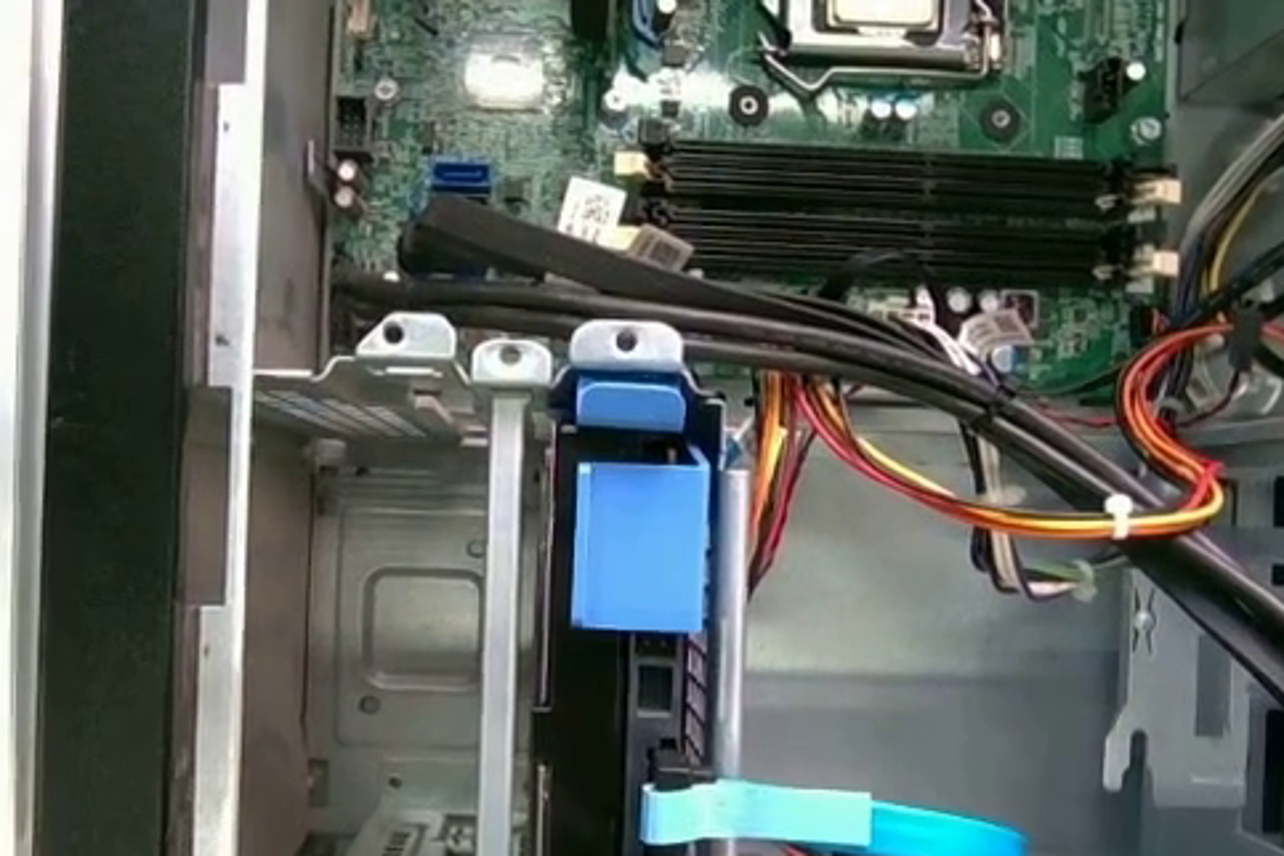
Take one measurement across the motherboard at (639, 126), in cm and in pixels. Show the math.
Actual size ≈ 24.3 cm
Edge pixels: (333, 126), (1163, 126)
Size in pixels = 1163 - 333 = 830 px
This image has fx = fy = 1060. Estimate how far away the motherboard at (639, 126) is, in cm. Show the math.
Distance from the camera = focal length · actual size / size in pixels = 1060 · 24.3 / 830 = 31.0 cm
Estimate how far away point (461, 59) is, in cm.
30.4
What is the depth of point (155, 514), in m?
0.15
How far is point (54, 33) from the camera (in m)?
0.32
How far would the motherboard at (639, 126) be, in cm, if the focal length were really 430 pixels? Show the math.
Distance from the camera = focal length · actual size / size in pixels = 430 · 24.3 / 830 = 12.6 cm
